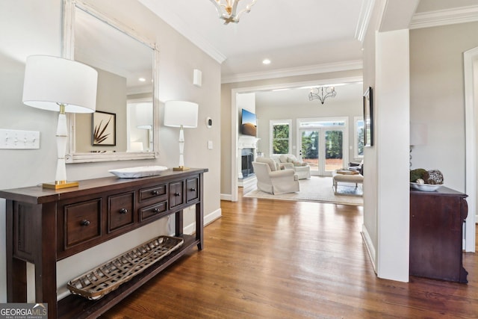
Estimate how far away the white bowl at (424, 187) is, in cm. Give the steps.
Edge pixels: (410, 183), (441, 186)
Physical size ~ 27.7 cm
Size in the image = sqrt((441 - 410)**2 + (186 - 183)**2) = 31 px
Focal length ~ 230 px
Depth = focal length * physical size / size in the image = 230 * 27.7 / 31 = 205.5 cm
